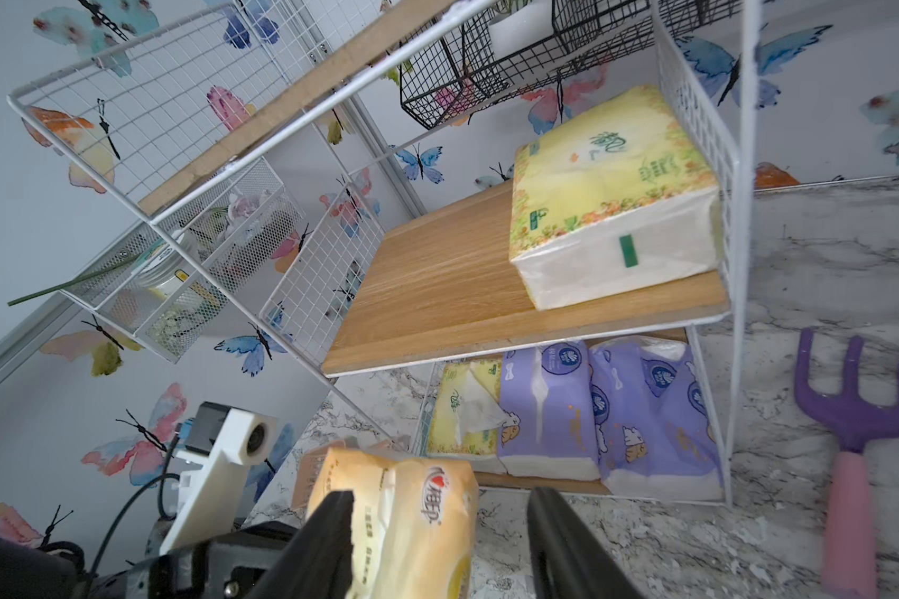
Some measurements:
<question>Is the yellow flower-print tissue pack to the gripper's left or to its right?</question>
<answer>right</answer>
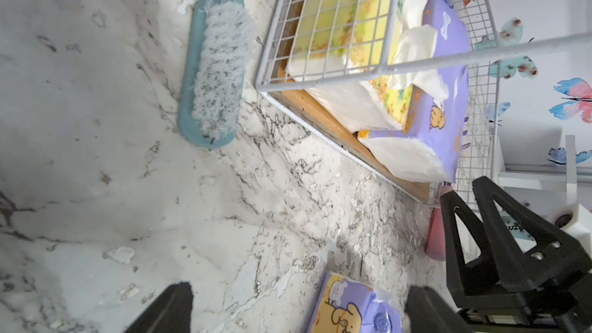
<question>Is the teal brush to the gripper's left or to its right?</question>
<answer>left</answer>
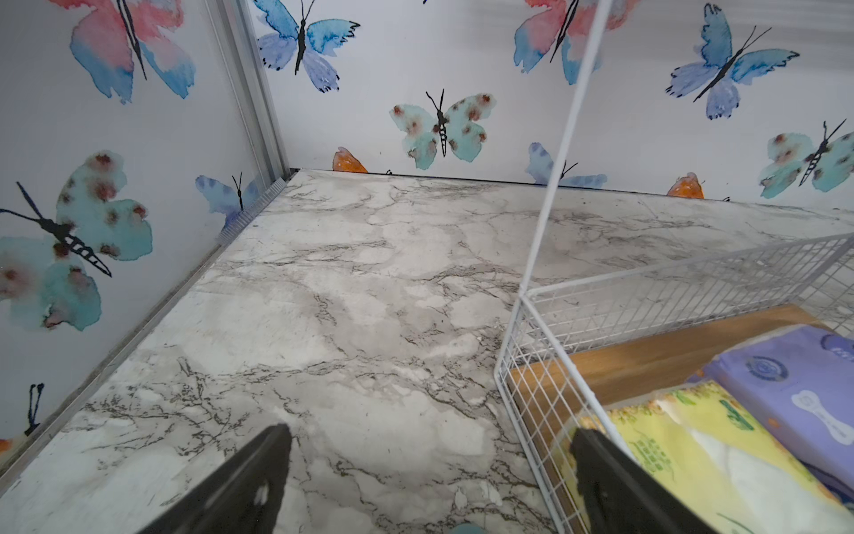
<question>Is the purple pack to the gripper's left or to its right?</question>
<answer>right</answer>
